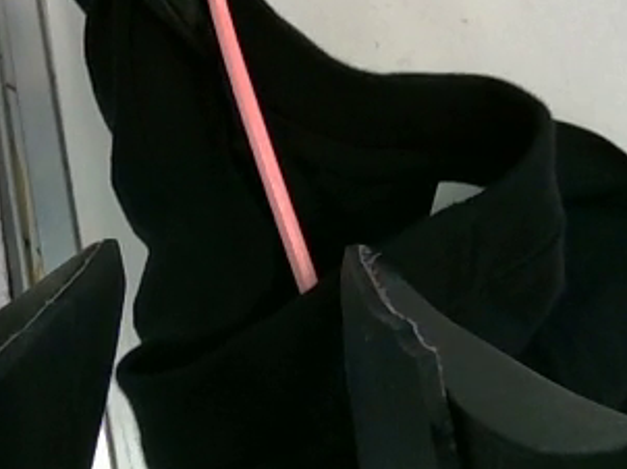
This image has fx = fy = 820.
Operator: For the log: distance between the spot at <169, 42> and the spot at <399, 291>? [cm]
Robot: It's about 11.1 cm.
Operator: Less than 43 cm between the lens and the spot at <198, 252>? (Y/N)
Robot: Y.
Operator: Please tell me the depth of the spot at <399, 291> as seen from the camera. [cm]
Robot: Approximately 11.6 cm.
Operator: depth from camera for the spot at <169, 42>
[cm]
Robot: It's 19.9 cm away.
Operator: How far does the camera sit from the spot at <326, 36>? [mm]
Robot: I'd estimate 480 mm.
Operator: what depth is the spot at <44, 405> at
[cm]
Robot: The depth is 9.5 cm.
